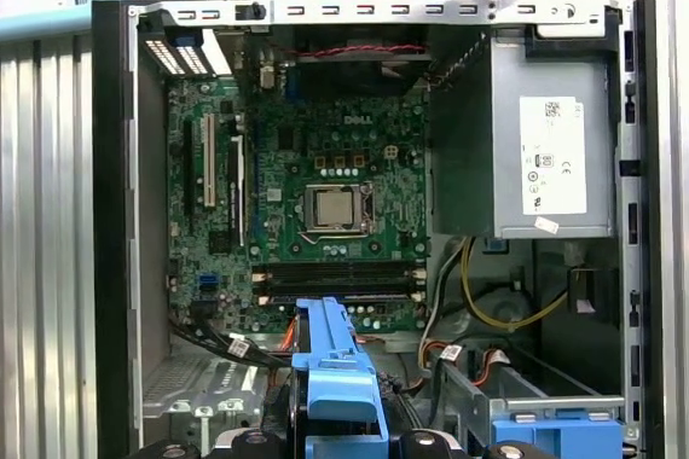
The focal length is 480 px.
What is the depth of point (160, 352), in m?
0.419
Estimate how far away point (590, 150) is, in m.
0.314
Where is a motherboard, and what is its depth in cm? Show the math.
Pixel: (297, 199)
Endpoints: (169, 205), (428, 205)
Apparent size = 428 − 169 = 259 px
True size ≈ 24.5 cm
Distance = focal length × true size / apparent size = 480 × 24.5 / 259 = 45.4 cm
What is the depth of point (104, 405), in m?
0.295
